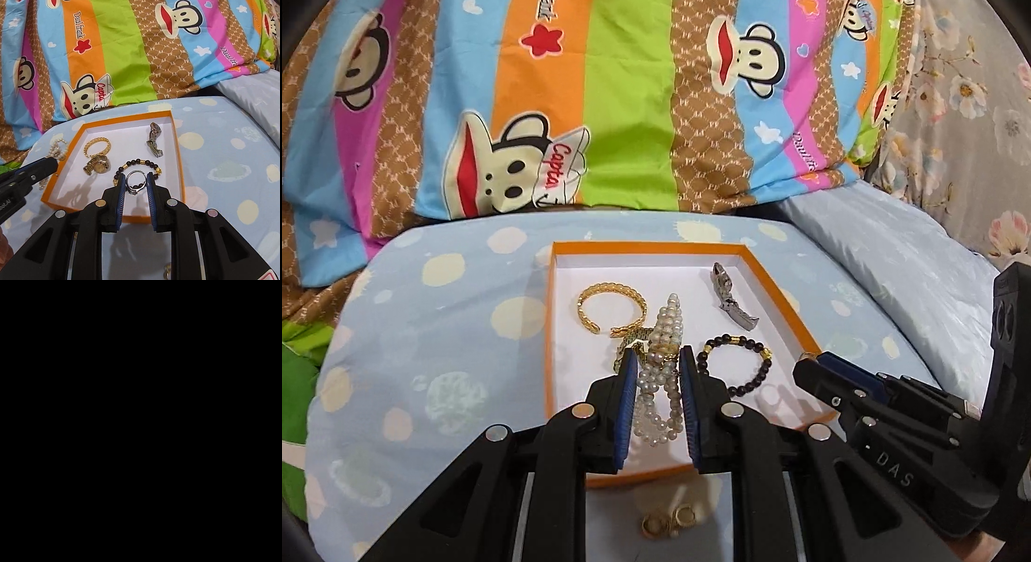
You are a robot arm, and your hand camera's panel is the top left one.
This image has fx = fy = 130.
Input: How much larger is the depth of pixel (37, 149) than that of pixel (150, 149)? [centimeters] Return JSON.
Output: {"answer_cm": 9.9}
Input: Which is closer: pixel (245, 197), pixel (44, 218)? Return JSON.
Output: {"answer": "pixel (245, 197)"}
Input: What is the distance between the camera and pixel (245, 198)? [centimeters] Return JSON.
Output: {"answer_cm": 12.2}
